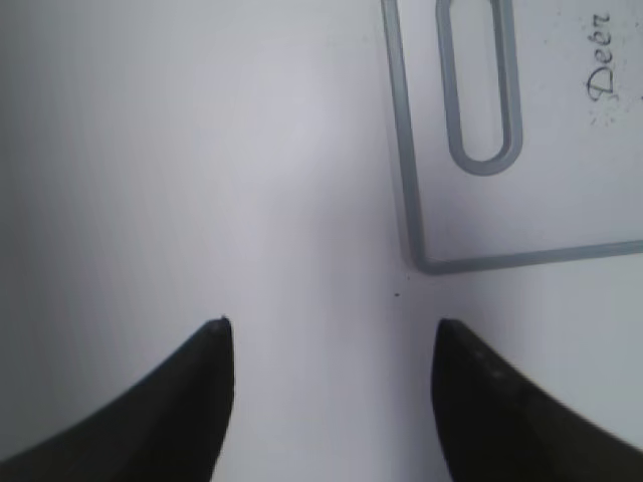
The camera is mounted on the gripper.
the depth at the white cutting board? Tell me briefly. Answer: The white cutting board appears at a camera distance of 277 mm.
